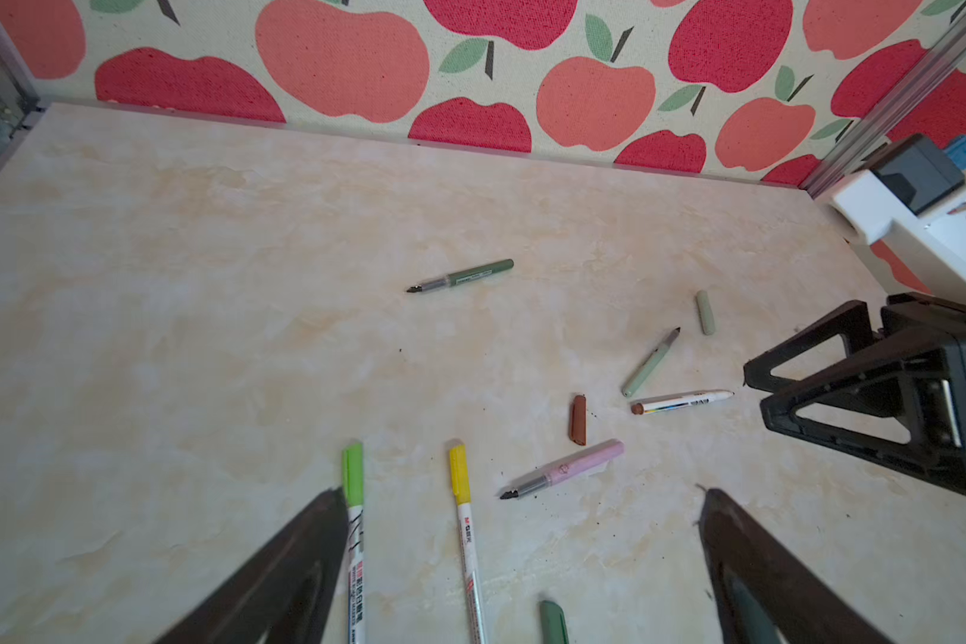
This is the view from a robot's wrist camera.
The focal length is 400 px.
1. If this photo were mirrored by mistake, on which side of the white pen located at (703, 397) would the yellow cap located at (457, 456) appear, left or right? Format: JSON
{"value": "right"}
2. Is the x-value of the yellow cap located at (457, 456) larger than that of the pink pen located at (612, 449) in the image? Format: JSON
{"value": "no"}
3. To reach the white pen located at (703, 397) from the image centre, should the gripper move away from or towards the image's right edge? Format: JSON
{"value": "towards"}
